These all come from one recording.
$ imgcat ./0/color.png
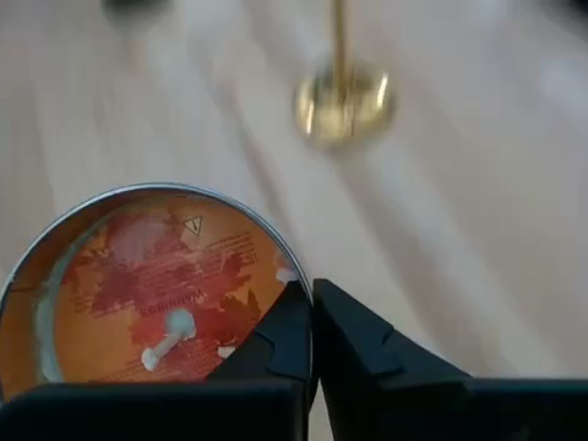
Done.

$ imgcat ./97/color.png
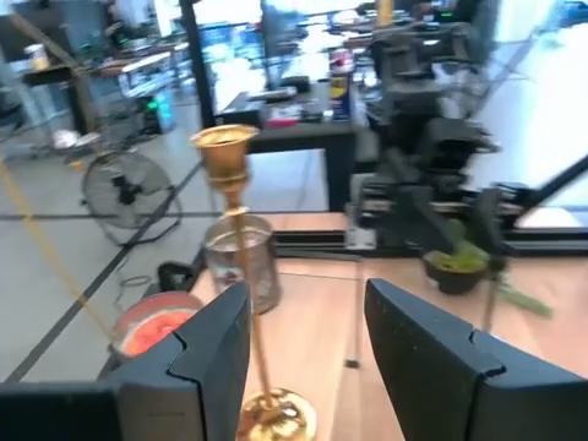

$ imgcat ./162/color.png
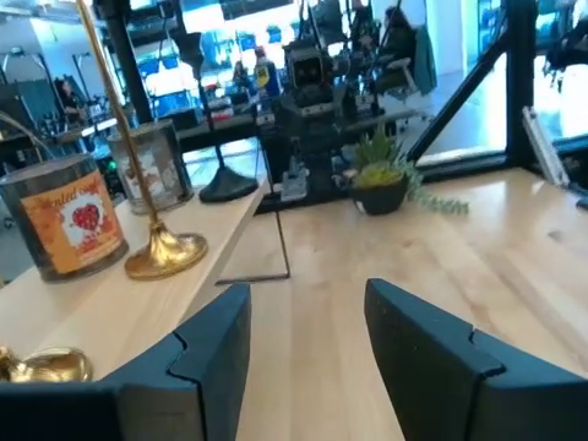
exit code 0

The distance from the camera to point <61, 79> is 4.881 metres.
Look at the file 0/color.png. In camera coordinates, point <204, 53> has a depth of 0.321 metres.
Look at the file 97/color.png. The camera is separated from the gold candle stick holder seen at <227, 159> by 0.204 metres.
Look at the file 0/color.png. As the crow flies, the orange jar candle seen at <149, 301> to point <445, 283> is 0.166 metres.
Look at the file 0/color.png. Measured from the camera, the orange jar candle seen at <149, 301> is 0.115 metres away.
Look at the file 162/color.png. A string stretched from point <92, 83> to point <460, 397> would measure 5.929 metres.
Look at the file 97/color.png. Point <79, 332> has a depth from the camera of 1.932 metres.
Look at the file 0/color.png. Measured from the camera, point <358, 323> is 0.079 metres away.
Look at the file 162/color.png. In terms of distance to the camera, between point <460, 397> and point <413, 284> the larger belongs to point <413, 284>.
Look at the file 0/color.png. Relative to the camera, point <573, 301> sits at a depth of 0.211 metres.
